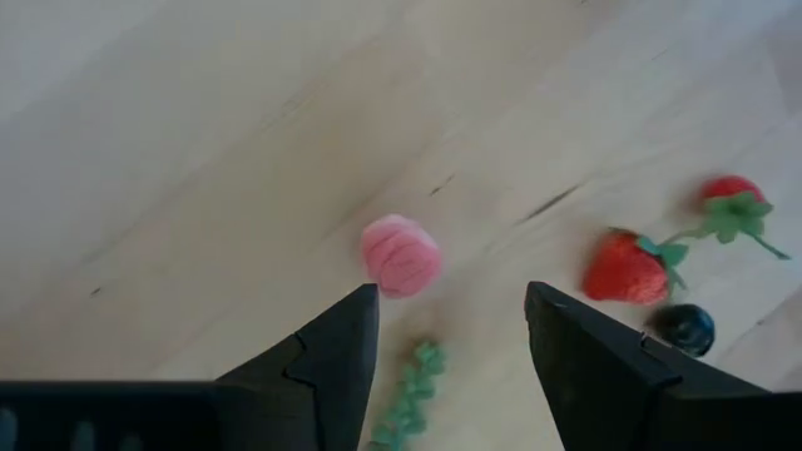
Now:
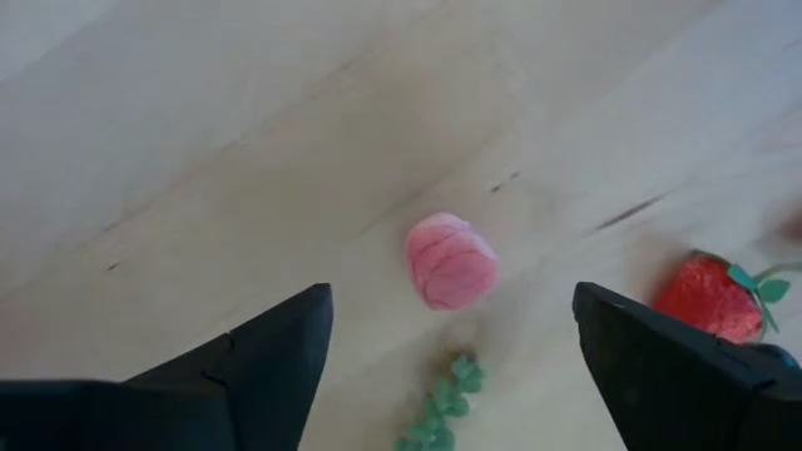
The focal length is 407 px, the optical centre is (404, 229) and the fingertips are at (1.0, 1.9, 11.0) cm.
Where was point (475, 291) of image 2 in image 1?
[424, 278]
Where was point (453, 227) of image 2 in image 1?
[399, 225]
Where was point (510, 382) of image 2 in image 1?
[468, 364]
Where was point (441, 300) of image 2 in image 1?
[395, 288]
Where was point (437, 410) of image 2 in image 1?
[406, 394]
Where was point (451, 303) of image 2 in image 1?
[404, 291]
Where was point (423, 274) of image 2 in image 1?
[377, 267]
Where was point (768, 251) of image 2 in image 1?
[673, 222]
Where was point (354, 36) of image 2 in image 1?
[299, 70]
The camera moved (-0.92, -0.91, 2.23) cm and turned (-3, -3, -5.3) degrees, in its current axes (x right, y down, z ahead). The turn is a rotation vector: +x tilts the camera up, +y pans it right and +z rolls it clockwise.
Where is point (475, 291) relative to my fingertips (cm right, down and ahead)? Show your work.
Match in image 1: (424, 278)
Lens distortion: small
Without the rotation = (424, 278) rotated by (3, 3, 5.3) degrees = (442, 259)
Parallax in x = 442 − 475 = -33 px
Pixels from centre = 442 − 404 = 38 px
Depth = (focal length × move right − pixels from centre × move ahead) ÷ parallax = (407 × (-0.92) − 38 × 2.23) ÷ (-33) = (-374.44 − 84.74) ÷ (-33) = -459.18 ÷ (-33) = 13.9 cm
Right of the camera = (x − centre x) × depth ÷ focal length = (475 − 404) × 13.9 ÷ 407 = 2.4 cm
Down from the camera = (y − centre y) × depth ÷ focal length = (291 − 229) × 13.9 ÷ 407 = 2.1 cm
Offset = (right, down, depth) − fingertips = (2.4, 2.1, 13.9) − (1.0, 1.9, 11.0) = (1.4, 0.2, 2.9) cm
Would the fingertips close on that exact spot? no
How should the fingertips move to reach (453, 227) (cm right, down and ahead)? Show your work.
Match in image 1: (399, 225)
Lens distortion: small
Without the rotation = (399, 225) rotated by (3, 3, 5.3) degrees = (422, 204)
Parallax in x = 422 − 453 = -31 px
Pixels from centre = 422 − 404 = 18 px
Depth = (focal length × move right − pixels from centre × move ahead) ÷ parallax = (407 × (-0.92) − 18 × 2.23) ÷ (-31) = (-374.44 − 40.14) ÷ (-31) = -414.58 ÷ (-31) = 13.4 cm
Right of the camera = (x − centre x) × depth ÷ focal length = (453 − 404) × 13.4 ÷ 407 = 1.6 cm
Down from the camera = (y − centre y) × depth ÷ focal length = (227 − 229) × 13.4 ÷ 407 = -0.1 cm
Offset = (right, down, depth) − fingertips = (1.6, -0.1, 13.4) − (1.0, 1.9, 11.0) = (0.6, -2.0, 2.4) cm
Would the fingertips close on that exact spot? no
